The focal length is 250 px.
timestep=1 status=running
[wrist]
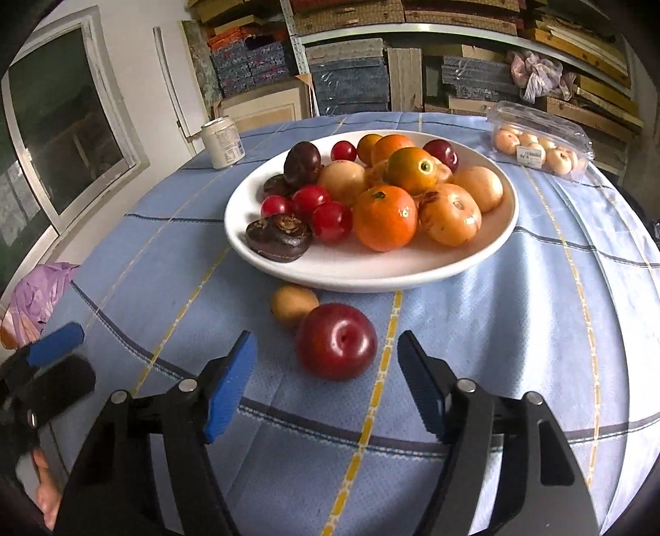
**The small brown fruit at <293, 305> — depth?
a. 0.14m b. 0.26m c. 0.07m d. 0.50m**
a.

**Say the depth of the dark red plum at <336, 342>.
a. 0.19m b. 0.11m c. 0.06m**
b.

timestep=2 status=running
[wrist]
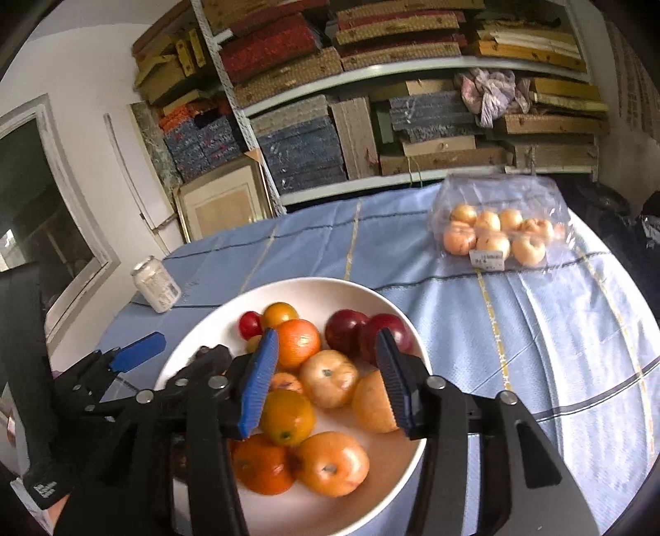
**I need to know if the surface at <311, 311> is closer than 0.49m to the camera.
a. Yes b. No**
a.

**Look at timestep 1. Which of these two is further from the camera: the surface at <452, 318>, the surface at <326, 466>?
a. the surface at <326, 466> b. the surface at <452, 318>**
b.

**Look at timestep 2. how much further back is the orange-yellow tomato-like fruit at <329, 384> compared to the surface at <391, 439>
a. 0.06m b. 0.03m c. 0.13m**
b.

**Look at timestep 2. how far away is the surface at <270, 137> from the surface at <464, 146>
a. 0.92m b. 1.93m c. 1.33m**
a.

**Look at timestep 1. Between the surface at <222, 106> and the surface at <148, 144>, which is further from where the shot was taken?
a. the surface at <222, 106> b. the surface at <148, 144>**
a.

